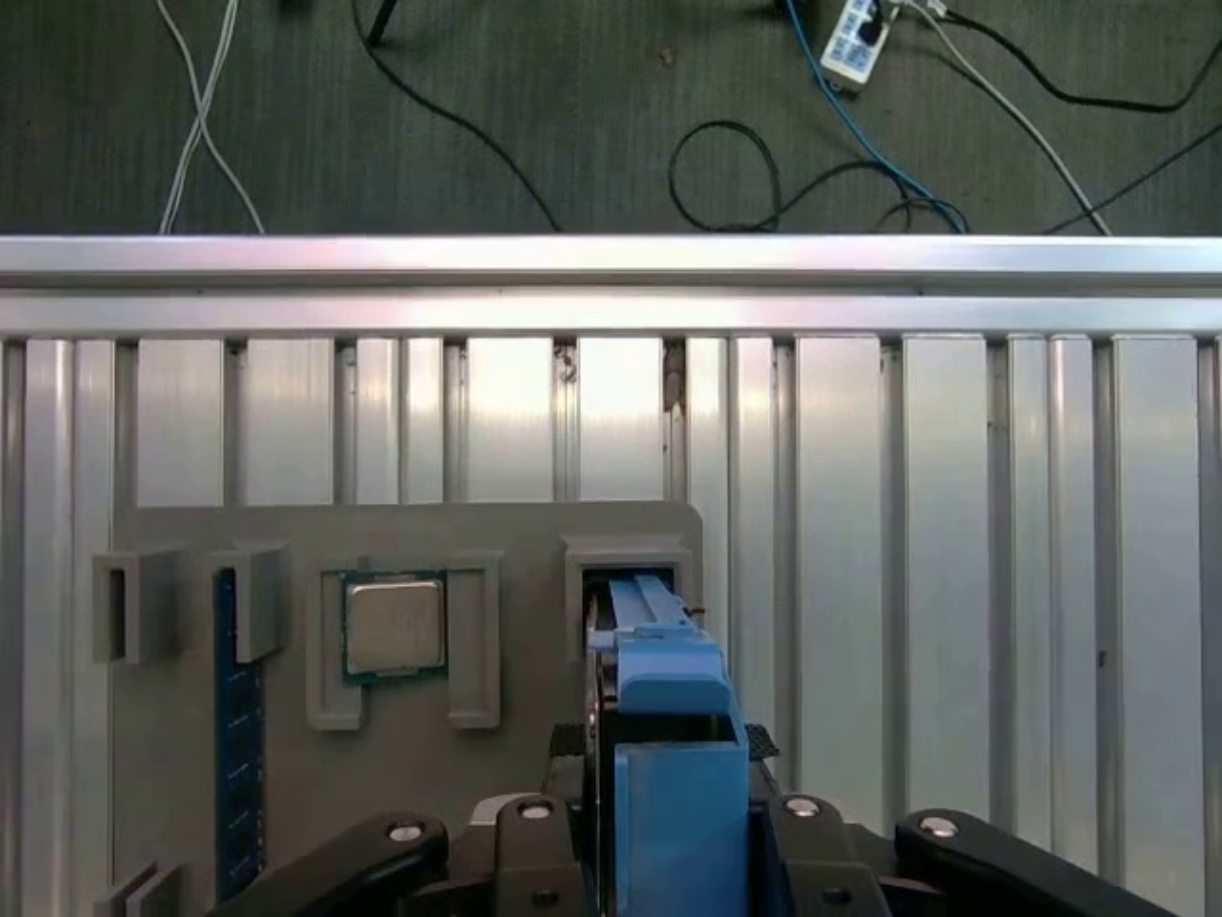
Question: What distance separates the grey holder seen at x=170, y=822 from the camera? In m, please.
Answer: 0.26 m

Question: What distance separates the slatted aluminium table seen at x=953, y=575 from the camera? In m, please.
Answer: 0.28 m

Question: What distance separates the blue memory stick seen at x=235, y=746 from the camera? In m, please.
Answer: 0.25 m

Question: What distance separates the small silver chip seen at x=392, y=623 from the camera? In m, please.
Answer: 0.26 m

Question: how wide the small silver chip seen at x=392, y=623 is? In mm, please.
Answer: 32 mm

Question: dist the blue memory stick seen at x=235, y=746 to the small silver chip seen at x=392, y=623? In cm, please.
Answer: 6 cm

